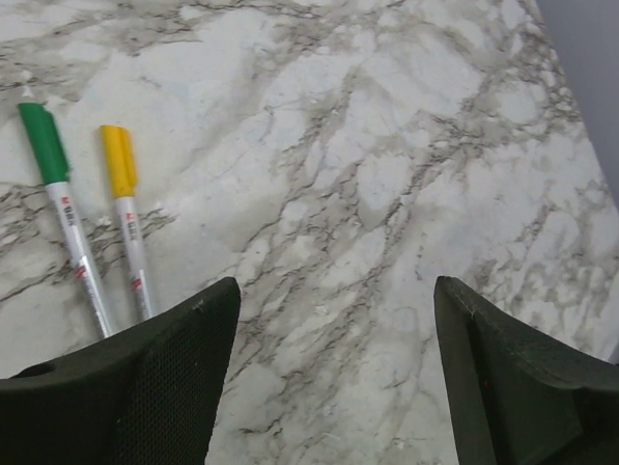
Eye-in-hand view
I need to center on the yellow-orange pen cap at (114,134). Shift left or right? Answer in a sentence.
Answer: Aligning the TCP with the yellow-orange pen cap at (114,134) requires a shift to the left.
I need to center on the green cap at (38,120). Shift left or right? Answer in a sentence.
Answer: Aligning the TCP with the green cap at (38,120) requires a shift to the left.
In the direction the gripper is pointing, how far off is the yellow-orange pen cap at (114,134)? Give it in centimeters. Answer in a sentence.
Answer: Along the tool axis, the yellow-orange pen cap at (114,134) sits beyond the tool tip by 11.6 centimeters.
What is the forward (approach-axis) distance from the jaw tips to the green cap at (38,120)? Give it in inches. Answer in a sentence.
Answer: The gripper's remaining advance to be level with the green cap at (38,120) is 4.1 inches.
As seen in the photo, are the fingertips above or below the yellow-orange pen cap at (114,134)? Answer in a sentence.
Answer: The fingertips appear below the yellow-orange pen cap at (114,134) in the photo.
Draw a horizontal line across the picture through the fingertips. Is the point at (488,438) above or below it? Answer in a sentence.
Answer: In the picture, the point at (488,438) is below the fingertips.
